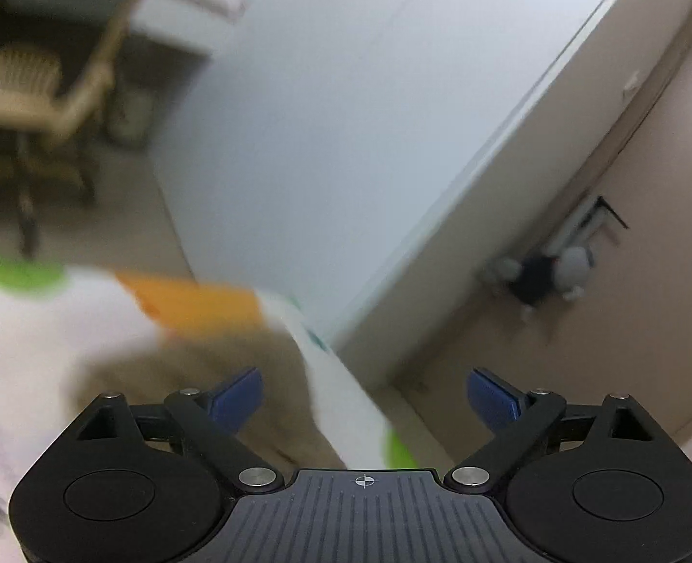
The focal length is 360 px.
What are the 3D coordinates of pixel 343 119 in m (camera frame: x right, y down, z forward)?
(-0.008, -0.365, 0.769)

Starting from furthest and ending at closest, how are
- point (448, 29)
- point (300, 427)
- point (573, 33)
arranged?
1. point (448, 29)
2. point (573, 33)
3. point (300, 427)

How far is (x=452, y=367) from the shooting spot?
1104 millimetres

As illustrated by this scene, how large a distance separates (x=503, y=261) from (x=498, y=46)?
0.568 m

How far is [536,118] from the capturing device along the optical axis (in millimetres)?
543

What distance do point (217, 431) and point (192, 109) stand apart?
1.568m

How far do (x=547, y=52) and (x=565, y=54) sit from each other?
0.034 m

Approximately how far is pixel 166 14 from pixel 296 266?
42.88 inches

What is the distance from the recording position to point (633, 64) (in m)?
0.570

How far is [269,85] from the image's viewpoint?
37.69 inches

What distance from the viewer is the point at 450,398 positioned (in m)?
1.105

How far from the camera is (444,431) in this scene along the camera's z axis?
1.108 metres

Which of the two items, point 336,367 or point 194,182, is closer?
point 336,367

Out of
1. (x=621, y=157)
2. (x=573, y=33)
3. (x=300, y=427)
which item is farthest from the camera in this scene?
(x=621, y=157)

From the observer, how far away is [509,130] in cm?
53.8

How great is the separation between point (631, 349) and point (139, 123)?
2.166 meters

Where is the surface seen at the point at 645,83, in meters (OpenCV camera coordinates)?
(0.869, -0.594, 0.678)

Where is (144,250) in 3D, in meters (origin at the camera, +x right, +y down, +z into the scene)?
(-0.731, -0.112, 1.180)

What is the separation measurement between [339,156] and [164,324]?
578 millimetres

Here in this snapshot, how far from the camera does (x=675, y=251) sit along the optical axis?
66.4 cm

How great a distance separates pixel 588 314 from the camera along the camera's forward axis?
828 millimetres

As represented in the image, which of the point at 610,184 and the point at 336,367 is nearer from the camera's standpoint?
the point at 336,367

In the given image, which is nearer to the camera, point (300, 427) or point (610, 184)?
point (300, 427)
